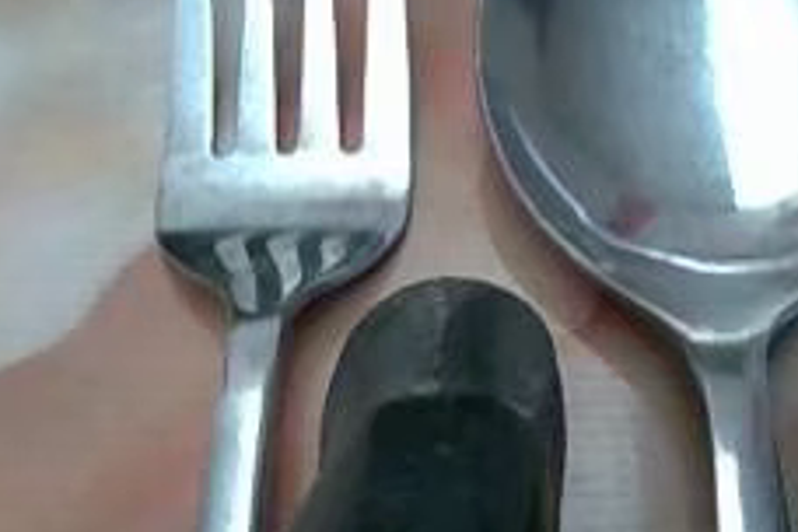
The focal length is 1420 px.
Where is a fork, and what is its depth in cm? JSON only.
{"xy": [257, 218], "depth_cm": 13.0}
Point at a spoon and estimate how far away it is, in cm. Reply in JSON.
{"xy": [701, 15], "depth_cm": 12.7}
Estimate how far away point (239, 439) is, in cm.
11.4
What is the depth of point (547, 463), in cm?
8.9
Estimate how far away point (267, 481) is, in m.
0.113
